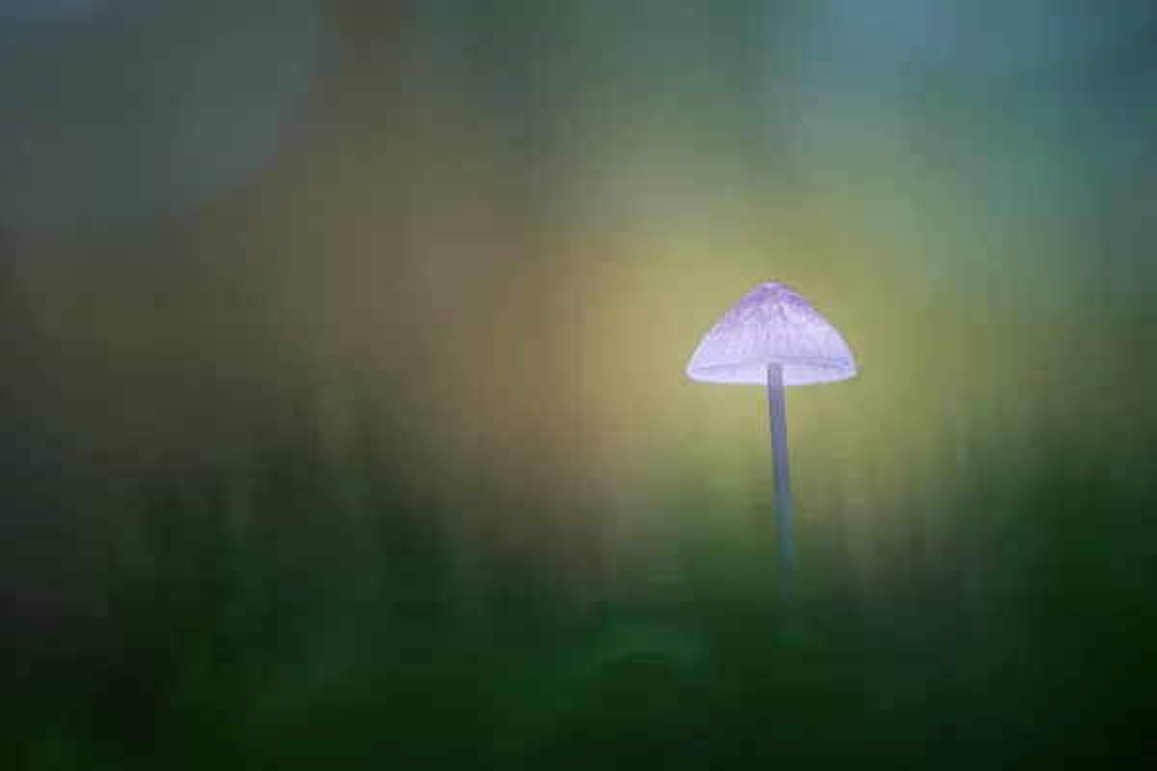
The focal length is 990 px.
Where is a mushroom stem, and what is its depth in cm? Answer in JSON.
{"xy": [781, 478], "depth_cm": 10.7}
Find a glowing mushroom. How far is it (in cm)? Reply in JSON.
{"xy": [772, 361], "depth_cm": 10.5}
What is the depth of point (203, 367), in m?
0.116
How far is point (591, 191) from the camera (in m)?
0.123
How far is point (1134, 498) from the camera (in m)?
0.102
